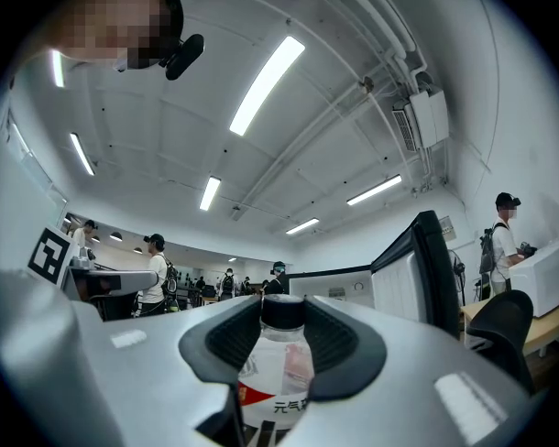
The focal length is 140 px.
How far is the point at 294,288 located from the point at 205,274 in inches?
217.32

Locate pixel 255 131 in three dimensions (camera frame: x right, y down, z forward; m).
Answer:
(-0.448, -1.680, 2.246)

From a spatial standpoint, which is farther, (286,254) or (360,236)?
(286,254)

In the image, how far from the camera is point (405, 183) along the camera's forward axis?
277.1cm

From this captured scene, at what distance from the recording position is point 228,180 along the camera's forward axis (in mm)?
3381

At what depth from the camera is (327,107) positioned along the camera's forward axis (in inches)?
70.97

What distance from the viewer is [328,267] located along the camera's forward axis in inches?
177.06

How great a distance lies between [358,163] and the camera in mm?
2687

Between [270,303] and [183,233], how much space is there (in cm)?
476.7

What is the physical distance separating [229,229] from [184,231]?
1481 millimetres

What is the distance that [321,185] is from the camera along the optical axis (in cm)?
337.5

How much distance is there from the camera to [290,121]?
6.780 ft

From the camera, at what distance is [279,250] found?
5646 millimetres

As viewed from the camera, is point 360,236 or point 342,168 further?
point 360,236

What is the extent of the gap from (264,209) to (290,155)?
7.194 ft

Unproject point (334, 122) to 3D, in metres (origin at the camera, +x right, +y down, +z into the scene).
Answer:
(0.906, -1.712, 1.938)

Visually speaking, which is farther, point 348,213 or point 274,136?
point 348,213

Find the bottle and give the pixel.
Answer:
(279, 369)
